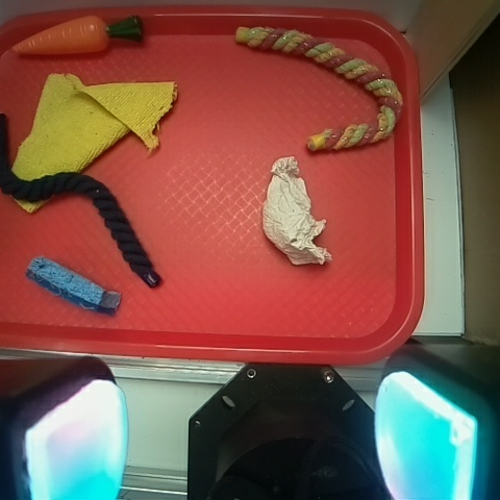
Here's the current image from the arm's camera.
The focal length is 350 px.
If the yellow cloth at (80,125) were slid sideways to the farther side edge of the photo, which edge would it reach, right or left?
right
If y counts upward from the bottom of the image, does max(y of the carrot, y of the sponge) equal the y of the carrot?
yes
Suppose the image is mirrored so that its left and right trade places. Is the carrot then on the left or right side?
right
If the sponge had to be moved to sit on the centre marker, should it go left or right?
right
